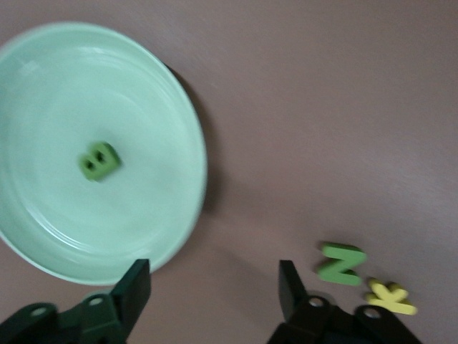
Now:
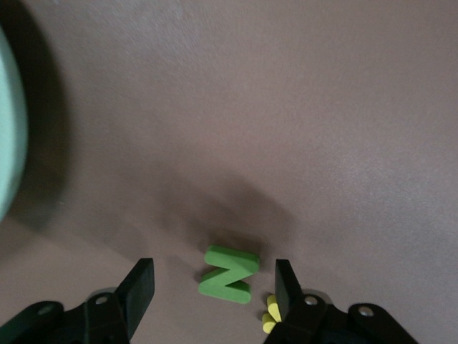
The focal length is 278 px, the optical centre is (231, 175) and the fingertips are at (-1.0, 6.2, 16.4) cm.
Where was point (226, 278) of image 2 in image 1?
[340, 266]
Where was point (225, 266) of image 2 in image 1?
[339, 257]
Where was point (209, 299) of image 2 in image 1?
[327, 283]
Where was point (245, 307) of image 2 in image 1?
[354, 288]
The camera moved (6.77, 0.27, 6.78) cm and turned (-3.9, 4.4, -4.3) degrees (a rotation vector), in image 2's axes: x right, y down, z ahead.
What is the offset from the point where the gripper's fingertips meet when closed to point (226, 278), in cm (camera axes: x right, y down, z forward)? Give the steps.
In image 1: (340, 266)
Lens distortion: small
With the camera's turn undone = (340, 266) rotated by (3.9, -4.4, 4.3) degrees = (308, 250)
Parallax in x = 308 - 226 = 82 px
Pixels from centre = 308 - 231 = 77 px
Depth = (focal length × move right - pixels from centre × move ahead) / parallax = (278 × 6.77 - 77 × 6.78) / 82 = (1882.06 - 522.06) / 82 = 1360 / 82 = 16.6 cm
Right of the camera = (x - centre x) × depth / focal length = (226 - 231) × 16.6 / 278 = -0.3 cm
Down from the camera = (y - centre y) × depth / focal length = (278 - 175) × 16.6 / 278 = 6.2 cm
Offset = (right, down, depth) - fingertips = (-0.3, 6.2, 16.6) - (-1.0, 6.2, 16.4) = (0.7, 0.0, 0.2) cm
Between the fingers? yes
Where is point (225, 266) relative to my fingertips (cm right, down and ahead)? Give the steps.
In image 1: (339, 257)
Lens distortion: small
With the camera's turn undone = (339, 257) rotated by (3.9, -4.4, 4.3) degrees = (308, 242)
Parallax in x = 308 - 225 = 83 px
Pixels from centre = 308 - 231 = 77 px
Depth = (focal length × move right - pixels from centre × move ahead) / parallax = (278 × 6.77 - 77 × 6.78) / 83 = (1882.06 - 522.06) / 83 = 1360 / 83 = 16.4 cm
Right of the camera = (x - centre x) × depth / focal length = (225 - 231) × 16.4 / 278 = -0.4 cm
Down from the camera = (y - centre y) × depth / focal length = (266 - 175) × 16.4 / 278 = 5.4 cm
Offset = (right, down, depth) - fingertips = (-0.4, 5.4, 16.4) - (-1.0, 6.2, 16.4) = (0.6, -0.8, 0.0) cm
Between the fingers? yes
